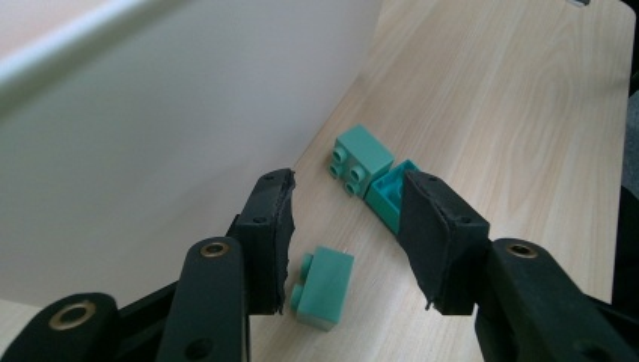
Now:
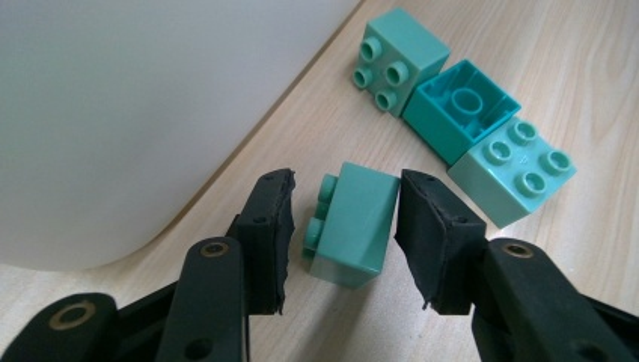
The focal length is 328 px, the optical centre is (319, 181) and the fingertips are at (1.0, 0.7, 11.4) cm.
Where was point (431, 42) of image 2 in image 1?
[381, 151]
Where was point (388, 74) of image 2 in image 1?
[351, 173]
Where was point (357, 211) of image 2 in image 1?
[325, 280]
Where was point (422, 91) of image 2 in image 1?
[375, 186]
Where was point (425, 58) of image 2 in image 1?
[376, 164]
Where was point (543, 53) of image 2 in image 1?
[475, 141]
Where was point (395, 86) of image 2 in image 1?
[357, 182]
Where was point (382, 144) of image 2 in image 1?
[350, 220]
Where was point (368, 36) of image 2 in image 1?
[337, 146]
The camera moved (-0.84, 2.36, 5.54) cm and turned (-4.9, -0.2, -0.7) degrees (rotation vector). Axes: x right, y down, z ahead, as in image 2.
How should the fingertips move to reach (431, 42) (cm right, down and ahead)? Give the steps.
In image 1: (381, 151)
Lens distortion: small
Without the rotation = (381, 151) rotated by (4.9, 0.2, 0.7) degrees = (383, 123)
Parallax in y = 123 - 42 = 81 px
Pixels from centre = 123 - 181 = -58 px
Depth = (focal length * move down - pixels from centre * move ahead) / parallax = (328 * 2.36 - (-58) * 5.54) / 81 = (774.08 - (-321.32)) / 81 = 1095.4 / 81 = 13.5 cm
Right of the camera = (x - centre x) * depth / focal length = (431 - 319) * 13.5 / 328 = 4.6 cm
Down from the camera = (y - centre y) * depth / focal length = (42 - 181) * 13.5 / 328 = -5.7 cm
From the fingertips = (right, down, depth) - fingertips = (4.6, -5.7, 13.5) - (1.0, 0.7, 11.4) = (3.6, -6.4, 2.1) cm
If I closed now, would that point be between the fingertips? no
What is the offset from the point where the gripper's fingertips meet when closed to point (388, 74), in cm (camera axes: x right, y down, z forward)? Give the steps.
In image 1: (351, 173)
Lens distortion: small
Without the rotation = (351, 173) rotated by (4.9, 0.2, 0.7) degrees = (353, 145)
Parallax in y = 145 - 74 = 71 px
Pixels from centre = 145 - 181 = -36 px
Depth = (focal length * move down - pixels from centre * move ahead) / parallax = (328 * 2.36 - (-36) * 5.54) / 71 = (774.08 - (-199.44)) / 71 = 973.52 / 71 = 13.7 cm
Right of the camera = (x - centre x) * depth / focal length = (388 - 319) * 13.7 / 328 = 2.9 cm
Down from the camera = (y - centre y) * depth / focal length = (74 - 181) * 13.7 / 328 = -4.5 cm
From the fingertips = (right, down, depth) - fingertips = (2.9, -4.5, 13.7) - (1.0, 0.7, 11.4) = (1.9, -5.2, 2.3) cm
If I closed now, would that point be between the fingertips? no
